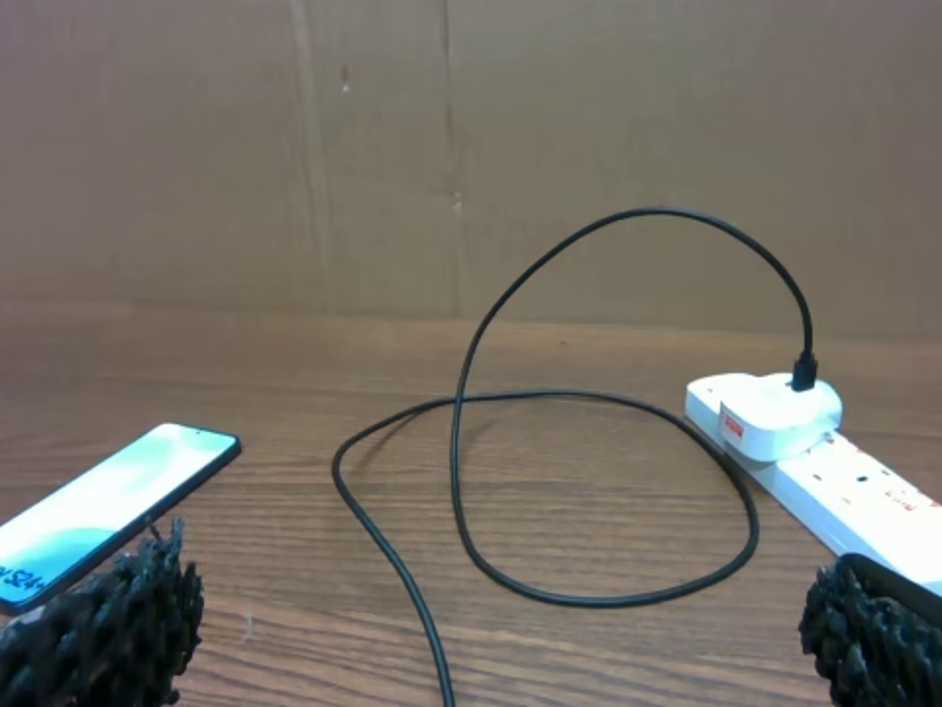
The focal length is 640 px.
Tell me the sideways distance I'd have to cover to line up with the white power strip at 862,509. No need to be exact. 18 centimetres right
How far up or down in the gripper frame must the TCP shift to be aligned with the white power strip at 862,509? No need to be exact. 14 centimetres down
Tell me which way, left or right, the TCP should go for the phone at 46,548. left
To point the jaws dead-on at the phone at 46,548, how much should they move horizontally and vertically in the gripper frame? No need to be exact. 26 centimetres left, 17 centimetres down
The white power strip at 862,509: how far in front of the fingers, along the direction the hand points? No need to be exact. 20 centimetres
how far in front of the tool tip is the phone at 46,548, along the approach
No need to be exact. 20 centimetres
